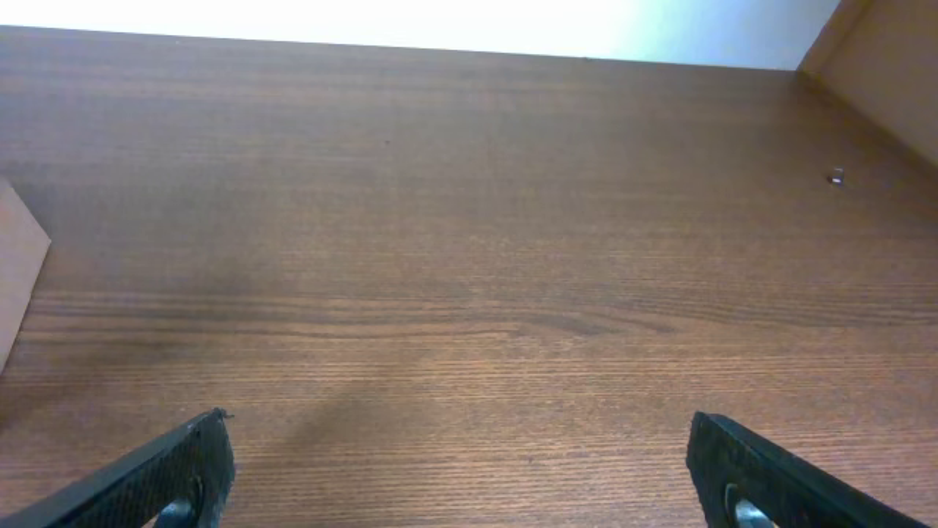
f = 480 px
To center the gripper on the small brown cardboard box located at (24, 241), go left or right? Format: JSON

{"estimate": "left"}

How far forward until the jaws are level with the small brown cardboard box, in m? Format: JSON

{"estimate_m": 0.177}

